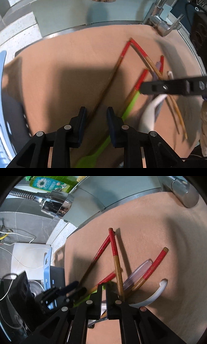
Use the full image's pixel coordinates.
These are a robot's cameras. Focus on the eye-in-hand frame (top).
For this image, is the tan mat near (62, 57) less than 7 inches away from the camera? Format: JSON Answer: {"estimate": true}
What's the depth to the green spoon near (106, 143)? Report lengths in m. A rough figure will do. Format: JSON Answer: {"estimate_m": 0.11}
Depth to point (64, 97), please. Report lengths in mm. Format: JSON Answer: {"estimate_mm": 125}
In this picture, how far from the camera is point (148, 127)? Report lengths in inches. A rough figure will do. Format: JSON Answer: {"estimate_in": 4}
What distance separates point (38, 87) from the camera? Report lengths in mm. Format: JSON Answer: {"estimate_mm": 123}
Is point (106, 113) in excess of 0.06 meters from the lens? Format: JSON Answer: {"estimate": true}
